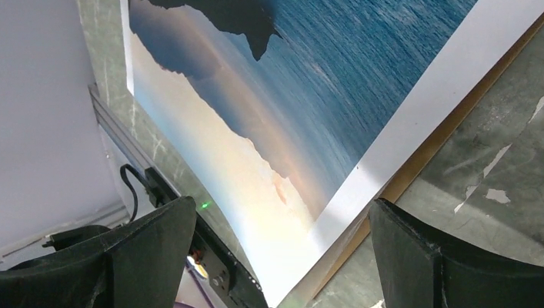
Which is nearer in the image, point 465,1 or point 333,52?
point 465,1

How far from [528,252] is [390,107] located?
83 millimetres

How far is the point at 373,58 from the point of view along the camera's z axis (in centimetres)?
14.7

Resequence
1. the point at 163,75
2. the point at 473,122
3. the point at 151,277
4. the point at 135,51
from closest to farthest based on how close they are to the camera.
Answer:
the point at 151,277, the point at 473,122, the point at 163,75, the point at 135,51

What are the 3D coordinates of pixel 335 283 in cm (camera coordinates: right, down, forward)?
(4.8, 9.7, 24.4)

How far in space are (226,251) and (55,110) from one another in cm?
37.5

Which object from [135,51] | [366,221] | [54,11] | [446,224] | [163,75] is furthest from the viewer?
[54,11]

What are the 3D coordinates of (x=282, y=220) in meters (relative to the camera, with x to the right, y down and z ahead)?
(0.008, 0.052, 0.261)

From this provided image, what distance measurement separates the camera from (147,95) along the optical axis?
1.238 feet

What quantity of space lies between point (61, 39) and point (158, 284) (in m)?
0.501

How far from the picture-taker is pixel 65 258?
0.082 m

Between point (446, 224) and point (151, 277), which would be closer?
point (151, 277)

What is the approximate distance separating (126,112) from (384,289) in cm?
44.4

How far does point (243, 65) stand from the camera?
0.724 ft

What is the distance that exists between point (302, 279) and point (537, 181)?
0.203 meters

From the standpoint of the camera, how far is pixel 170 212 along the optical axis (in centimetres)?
12.3

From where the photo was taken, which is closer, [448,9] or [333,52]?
[448,9]

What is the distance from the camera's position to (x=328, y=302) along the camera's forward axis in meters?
0.262

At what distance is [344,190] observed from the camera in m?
0.195

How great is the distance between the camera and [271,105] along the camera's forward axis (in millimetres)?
215

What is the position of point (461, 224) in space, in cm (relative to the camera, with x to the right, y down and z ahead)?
(8.8, 3.3, 14.8)

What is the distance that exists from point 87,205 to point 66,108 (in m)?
0.238

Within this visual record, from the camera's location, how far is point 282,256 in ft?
0.935
